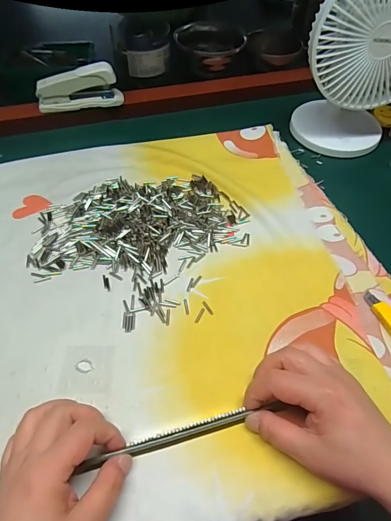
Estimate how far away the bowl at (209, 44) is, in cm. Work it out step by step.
Edge pixels: (173, 37), (247, 37)
Actual size: about 13.2 cm
Size in the image = 247 - 173 = 74 px
Focal length: about 350 px
Distance from the camera = focal length * actual size / size in the image = 350 * 13.2 / 74 = 62.4 cm
